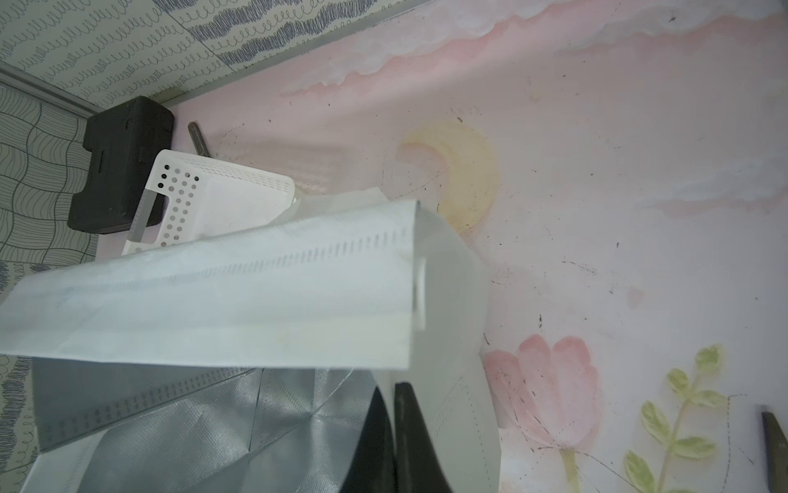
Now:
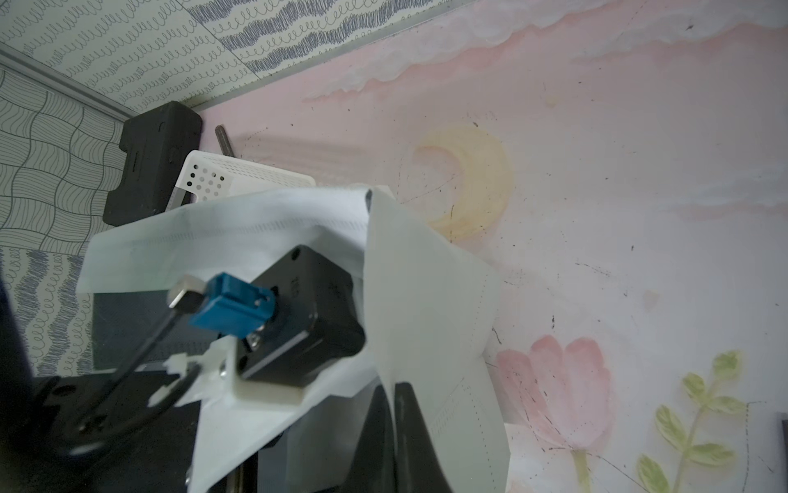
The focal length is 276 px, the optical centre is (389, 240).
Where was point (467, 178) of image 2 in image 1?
[452, 175]
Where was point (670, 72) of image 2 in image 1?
[654, 65]
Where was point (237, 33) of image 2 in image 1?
[206, 22]
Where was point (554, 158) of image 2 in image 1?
[539, 154]
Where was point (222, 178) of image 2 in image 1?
[196, 178]
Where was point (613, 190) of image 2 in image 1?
[598, 186]
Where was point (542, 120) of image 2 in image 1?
[527, 114]
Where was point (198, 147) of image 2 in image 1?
[170, 145]
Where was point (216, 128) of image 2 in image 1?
[189, 125]
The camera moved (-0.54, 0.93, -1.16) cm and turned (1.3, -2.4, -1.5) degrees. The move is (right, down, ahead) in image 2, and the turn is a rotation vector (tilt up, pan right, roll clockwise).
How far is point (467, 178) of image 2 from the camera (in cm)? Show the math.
Same point in image 1: (452, 175)
Lens distortion: small
Without the rotation = (452, 175) rotated by (-1.3, 2.4, 1.5) degrees = (466, 183)
Parallax in y = 183 - 178 = 5 px, too small to triangulate
Estimated depth ≈ 36.1 cm
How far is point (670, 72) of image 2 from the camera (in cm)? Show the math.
Same point in image 1: (654, 65)
Lens distortion: small, but non-square pixels can throw off triangulation
Estimated depth ≈ 29.7 cm
